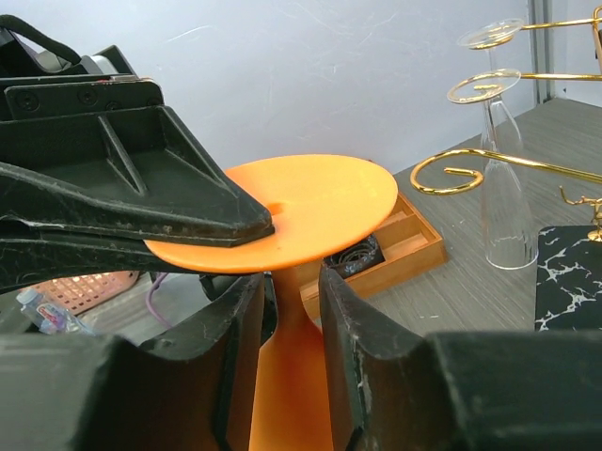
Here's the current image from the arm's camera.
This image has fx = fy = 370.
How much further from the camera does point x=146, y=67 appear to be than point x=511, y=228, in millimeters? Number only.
314

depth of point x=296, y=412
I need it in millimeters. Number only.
133

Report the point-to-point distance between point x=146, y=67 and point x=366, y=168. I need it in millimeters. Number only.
724

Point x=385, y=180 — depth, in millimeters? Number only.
108

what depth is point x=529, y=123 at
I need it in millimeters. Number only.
775

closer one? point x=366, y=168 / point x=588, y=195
point x=366, y=168

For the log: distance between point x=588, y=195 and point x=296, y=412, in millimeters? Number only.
631

